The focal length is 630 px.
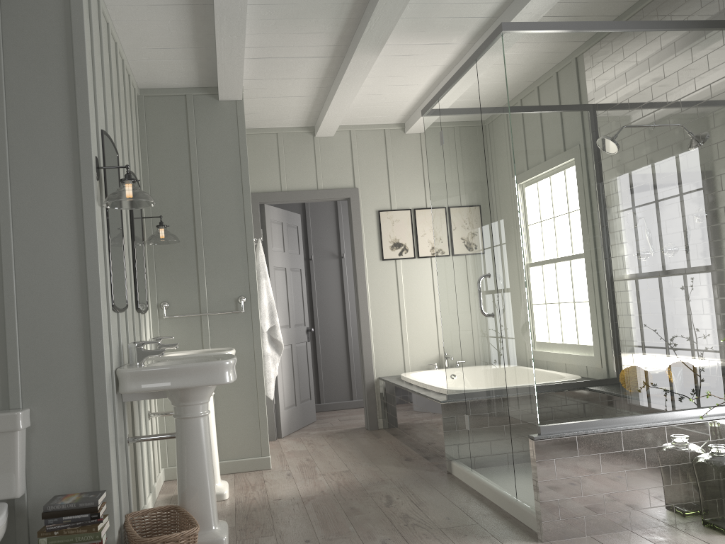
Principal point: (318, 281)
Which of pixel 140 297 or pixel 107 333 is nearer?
pixel 107 333

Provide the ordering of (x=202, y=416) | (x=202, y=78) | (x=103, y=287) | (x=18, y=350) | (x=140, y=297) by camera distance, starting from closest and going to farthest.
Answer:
1. (x=18, y=350)
2. (x=103, y=287)
3. (x=202, y=416)
4. (x=140, y=297)
5. (x=202, y=78)

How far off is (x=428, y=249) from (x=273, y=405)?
6.57 ft

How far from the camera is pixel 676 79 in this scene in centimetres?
303

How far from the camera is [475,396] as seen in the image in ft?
11.7

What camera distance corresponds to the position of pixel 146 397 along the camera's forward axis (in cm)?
305

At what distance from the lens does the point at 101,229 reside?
2833 millimetres

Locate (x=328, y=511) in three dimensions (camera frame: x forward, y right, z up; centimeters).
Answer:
(342, 5, -125)

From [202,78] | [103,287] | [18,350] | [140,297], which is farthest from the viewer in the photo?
[202,78]

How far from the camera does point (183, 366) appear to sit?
9.36 feet

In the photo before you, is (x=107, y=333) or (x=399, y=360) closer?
(x=107, y=333)

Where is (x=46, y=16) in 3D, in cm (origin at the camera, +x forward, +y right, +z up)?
(272, -118, 115)

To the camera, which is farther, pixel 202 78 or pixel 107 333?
pixel 202 78

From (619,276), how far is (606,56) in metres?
1.05

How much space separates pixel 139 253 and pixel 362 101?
91.8 inches

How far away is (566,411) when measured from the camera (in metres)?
2.85

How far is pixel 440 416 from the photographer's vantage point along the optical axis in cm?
402

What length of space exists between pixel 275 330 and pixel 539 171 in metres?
2.40

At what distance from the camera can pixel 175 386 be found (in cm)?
285

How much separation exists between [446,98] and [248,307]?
1.97 m

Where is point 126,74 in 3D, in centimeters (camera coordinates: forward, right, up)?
(401, -123, 133)

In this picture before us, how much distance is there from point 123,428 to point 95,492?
485 mm

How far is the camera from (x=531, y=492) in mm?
2950
